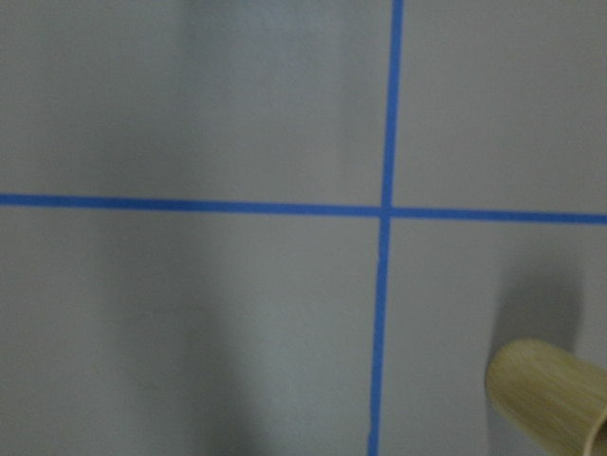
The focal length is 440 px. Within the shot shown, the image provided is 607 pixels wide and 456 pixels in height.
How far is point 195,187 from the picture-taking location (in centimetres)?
37.9

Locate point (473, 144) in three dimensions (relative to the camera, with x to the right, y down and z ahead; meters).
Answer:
(0.153, -0.074, 0.396)

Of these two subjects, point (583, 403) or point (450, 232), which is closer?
point (583, 403)

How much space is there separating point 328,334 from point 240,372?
0.279 ft

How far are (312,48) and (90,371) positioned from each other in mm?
340

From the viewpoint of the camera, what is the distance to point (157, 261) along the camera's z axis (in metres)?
0.379

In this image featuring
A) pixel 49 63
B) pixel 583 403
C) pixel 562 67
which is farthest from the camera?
pixel 562 67

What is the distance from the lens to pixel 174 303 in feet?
1.253

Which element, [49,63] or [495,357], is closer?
[49,63]

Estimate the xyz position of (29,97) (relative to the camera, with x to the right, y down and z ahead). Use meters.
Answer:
(-0.229, -0.108, 0.365)

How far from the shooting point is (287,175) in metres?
0.384

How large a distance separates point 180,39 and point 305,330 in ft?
0.897

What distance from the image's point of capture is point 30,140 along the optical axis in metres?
0.367

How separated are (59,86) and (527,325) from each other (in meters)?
0.464

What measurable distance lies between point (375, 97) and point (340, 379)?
0.833 ft

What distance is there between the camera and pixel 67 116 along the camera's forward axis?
36.8cm

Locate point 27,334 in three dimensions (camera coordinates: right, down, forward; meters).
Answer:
(-0.236, 0.092, 0.374)

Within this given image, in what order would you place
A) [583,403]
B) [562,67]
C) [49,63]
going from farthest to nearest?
[562,67], [49,63], [583,403]

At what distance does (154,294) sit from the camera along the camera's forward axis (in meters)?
0.380

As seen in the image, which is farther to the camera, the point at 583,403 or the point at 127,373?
the point at 127,373

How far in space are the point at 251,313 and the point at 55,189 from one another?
0.646ft

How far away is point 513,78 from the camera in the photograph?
0.396 metres

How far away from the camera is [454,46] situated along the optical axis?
391 millimetres
